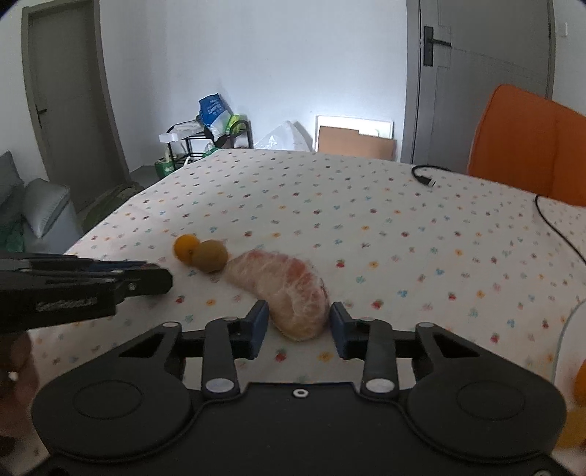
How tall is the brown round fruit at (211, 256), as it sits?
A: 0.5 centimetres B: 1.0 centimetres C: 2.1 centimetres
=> C
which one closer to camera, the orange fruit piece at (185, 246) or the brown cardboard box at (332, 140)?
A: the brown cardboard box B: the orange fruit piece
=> B
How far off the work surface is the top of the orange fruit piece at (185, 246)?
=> 2.1 centimetres.
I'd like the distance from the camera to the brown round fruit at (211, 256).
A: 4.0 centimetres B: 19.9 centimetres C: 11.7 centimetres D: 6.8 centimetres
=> B
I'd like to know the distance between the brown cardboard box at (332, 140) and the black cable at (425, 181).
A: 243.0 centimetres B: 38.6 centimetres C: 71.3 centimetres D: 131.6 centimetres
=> D
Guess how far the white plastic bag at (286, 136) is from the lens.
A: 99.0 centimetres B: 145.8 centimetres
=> B
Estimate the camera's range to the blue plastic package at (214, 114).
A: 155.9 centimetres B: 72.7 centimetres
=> A
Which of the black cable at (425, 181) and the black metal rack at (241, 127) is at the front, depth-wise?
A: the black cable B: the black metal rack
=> A
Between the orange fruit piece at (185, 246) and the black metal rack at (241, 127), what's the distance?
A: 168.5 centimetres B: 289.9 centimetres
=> A
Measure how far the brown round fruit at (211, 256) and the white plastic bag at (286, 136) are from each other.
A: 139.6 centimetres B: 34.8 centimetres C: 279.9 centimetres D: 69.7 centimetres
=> A
